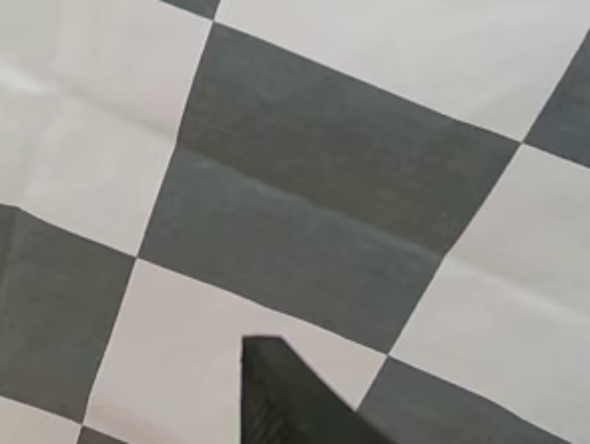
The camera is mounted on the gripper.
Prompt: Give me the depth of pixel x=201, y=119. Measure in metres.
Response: The camera is 0.407 metres from pixel x=201, y=119.

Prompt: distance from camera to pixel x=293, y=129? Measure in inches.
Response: About 15.9 inches from the camera.

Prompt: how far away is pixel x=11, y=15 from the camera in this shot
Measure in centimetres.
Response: It's roughly 38.6 centimetres from the lens.

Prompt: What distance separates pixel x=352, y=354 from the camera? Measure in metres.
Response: Somewhere near 0.480 metres.

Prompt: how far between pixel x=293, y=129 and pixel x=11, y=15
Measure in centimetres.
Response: My estimate is 16.0 centimetres.

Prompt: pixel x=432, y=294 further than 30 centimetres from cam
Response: Yes.

